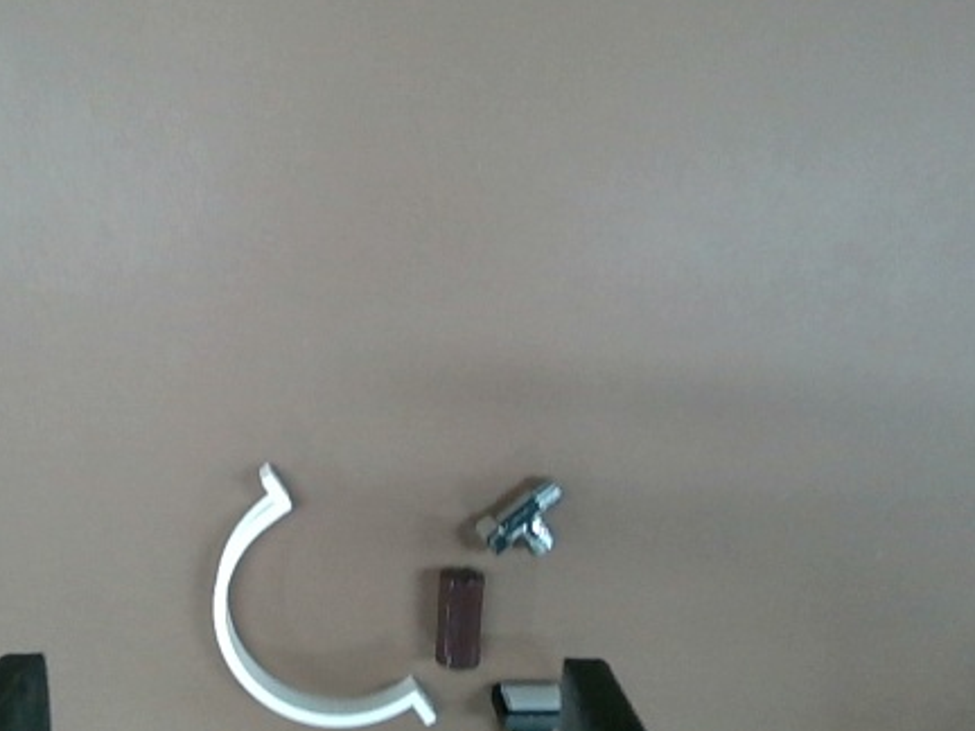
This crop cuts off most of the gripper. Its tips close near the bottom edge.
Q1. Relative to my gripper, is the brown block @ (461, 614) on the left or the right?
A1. Right

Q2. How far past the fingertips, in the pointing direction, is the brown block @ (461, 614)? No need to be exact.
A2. 0.40 metres

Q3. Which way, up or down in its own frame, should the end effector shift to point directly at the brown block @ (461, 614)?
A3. Down

